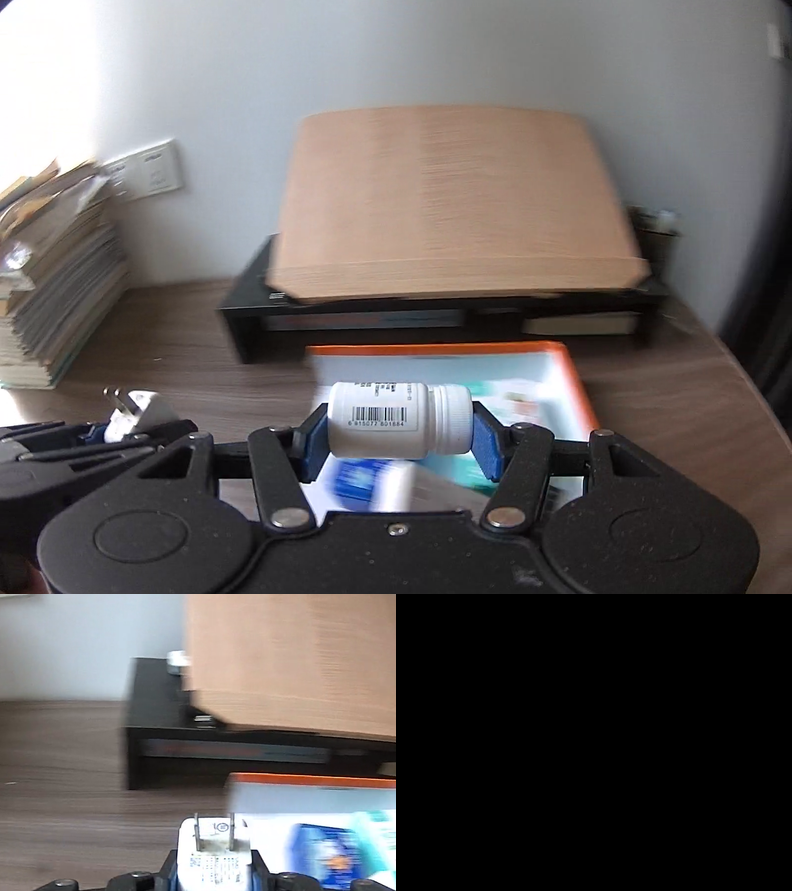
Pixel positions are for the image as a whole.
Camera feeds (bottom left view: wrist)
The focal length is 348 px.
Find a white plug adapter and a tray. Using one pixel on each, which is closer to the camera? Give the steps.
White plug adapter: pixel (213, 875), depth: about 11.4 cm
Tray: pixel (327, 782), depth: about 33.1 cm
Compare the depths: 11.4 < 33.1
Answer: white plug adapter
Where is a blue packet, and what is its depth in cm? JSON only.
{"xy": [322, 854], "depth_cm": 26.8}
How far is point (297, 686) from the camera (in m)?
0.345
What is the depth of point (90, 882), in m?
0.256
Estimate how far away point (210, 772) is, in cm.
38.7
